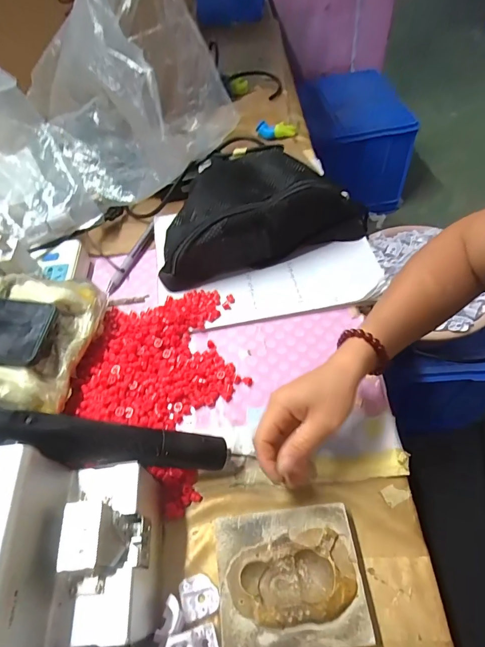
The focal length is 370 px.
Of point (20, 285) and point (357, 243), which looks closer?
point (20, 285)

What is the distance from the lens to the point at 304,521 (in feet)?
0.976

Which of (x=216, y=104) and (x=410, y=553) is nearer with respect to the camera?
(x=410, y=553)

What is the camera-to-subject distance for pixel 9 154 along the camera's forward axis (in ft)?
2.043

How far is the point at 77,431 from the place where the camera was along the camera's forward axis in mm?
295

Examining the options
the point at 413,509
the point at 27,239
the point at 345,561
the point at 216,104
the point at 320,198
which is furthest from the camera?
the point at 216,104

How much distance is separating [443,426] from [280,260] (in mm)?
786

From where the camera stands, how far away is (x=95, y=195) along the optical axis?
1.971 feet

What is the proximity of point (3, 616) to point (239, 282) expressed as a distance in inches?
15.90

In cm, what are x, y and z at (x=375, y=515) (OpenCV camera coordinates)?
(12.2, 17.6, 31.4)

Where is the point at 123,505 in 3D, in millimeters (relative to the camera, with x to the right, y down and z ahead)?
(-92, 143, 273)

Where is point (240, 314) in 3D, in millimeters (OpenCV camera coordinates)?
(-1, -7, 474)

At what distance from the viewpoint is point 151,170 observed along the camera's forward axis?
568 millimetres

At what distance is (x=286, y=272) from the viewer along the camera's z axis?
0.507 m

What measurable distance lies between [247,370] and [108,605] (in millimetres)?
255

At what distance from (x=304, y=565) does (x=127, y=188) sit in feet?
1.803

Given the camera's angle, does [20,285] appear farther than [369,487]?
Yes

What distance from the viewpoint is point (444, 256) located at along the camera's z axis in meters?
0.371

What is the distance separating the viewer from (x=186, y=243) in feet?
1.547

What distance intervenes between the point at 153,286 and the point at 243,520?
13.47 inches

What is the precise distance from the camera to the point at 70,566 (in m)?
0.230

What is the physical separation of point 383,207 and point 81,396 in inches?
63.12

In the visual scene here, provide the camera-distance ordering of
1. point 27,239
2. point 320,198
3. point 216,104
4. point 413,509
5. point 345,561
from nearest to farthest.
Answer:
point 345,561 < point 413,509 < point 320,198 < point 27,239 < point 216,104
